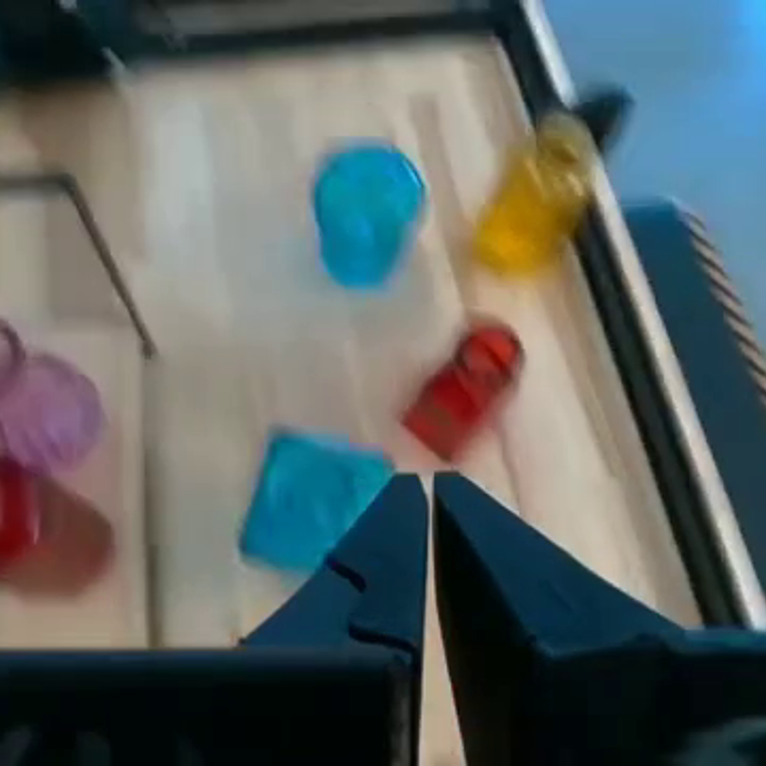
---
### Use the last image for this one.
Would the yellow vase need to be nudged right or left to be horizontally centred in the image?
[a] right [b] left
b

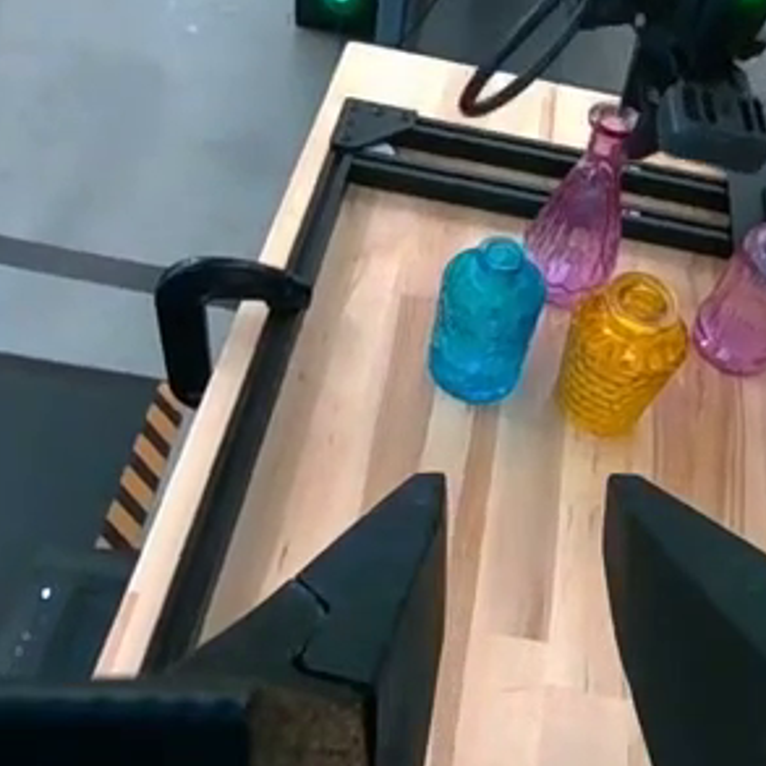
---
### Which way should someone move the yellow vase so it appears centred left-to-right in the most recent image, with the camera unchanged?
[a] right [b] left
b

